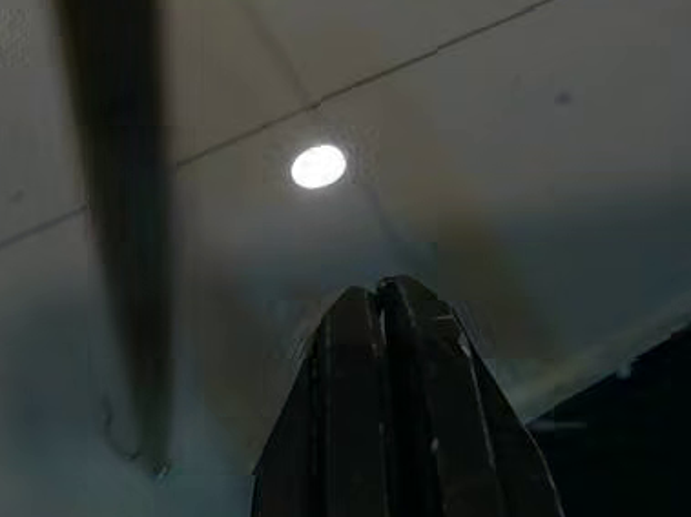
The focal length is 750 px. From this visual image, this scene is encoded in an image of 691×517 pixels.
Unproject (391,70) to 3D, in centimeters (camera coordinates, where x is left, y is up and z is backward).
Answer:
(-6.1, 24.7, -97.2)

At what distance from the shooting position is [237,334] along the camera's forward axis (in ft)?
2.738

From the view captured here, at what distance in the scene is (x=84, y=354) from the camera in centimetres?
82.3

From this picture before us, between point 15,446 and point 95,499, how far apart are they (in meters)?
0.103

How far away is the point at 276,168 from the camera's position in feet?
2.999

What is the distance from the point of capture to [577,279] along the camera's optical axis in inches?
34.10

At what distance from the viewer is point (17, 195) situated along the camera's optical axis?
2.917ft

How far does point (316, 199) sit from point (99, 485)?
39.3cm

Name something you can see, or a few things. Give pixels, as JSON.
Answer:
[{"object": "floor", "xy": [613, 106]}]

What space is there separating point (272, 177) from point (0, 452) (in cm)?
42.3

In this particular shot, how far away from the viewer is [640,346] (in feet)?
2.756

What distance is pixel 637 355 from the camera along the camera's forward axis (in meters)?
0.837

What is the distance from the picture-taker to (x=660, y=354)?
2.752 ft

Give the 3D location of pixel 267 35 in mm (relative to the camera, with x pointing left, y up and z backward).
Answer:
(104, 300, -992)

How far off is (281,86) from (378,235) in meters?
0.243
